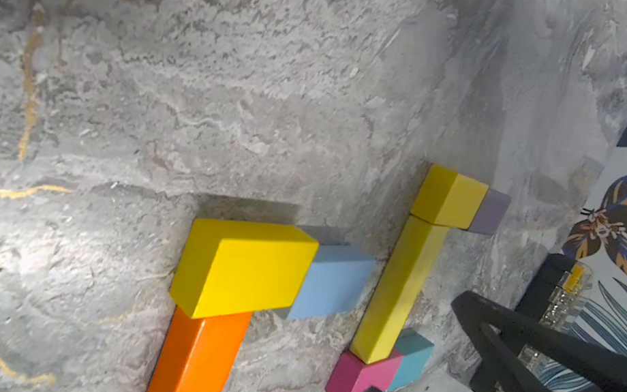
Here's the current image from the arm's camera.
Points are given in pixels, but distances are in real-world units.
### How far from the point at (x=557, y=70) is the point at (x=283, y=277)?
0.304 metres

### How far from the point at (x=179, y=187) is the point at (x=161, y=322)?
0.052 metres

### How far from the point at (x=428, y=26) is the point at (x=84, y=23)?
0.169 metres

### Is the point at (x=283, y=277) in excess of 0.1 metres from the lens?
Yes

### Along the viewing direction, how far away is the point at (x=161, y=322)?
0.163 metres

